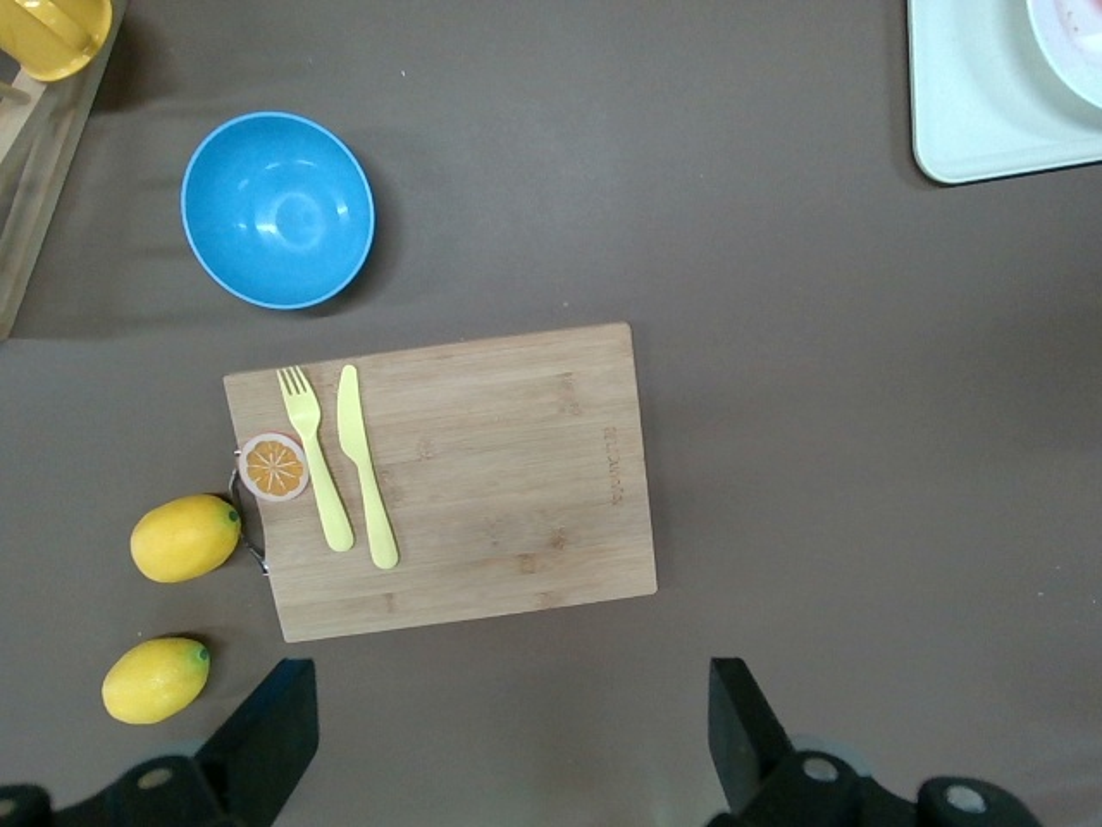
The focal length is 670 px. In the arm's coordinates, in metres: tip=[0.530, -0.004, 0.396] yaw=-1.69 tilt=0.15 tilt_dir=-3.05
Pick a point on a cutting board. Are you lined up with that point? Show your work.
Cutting board: at (500, 500)
Spot straight below the gripper: (528, 388)
Error right in the image: about -0.026 m
Error up in the image: about -0.094 m
Image right, in the arm's axes = (cos(yaw), sin(yaw)) = (cos(-1.69), sin(-1.69)) = (-0.119, -0.993)
Image up, in the arm's axes = (-sin(yaw), cos(yaw)) = (0.993, -0.119)
Move = error right * image right + error up * image up = -0.026 * (-0.119, -0.993) + (-0.094) * (0.993, -0.119) = (-0.090, 0.037) m
Target = tip + move = (0.530, -0.004) + (-0.090, 0.037) = (0.440, 0.033) m
Distance to move = sqrt((-0.090)^2 + 0.037^2) = 0.097 m
Lined up (within 0.02 m)? 0.097 >= 0.02, so no
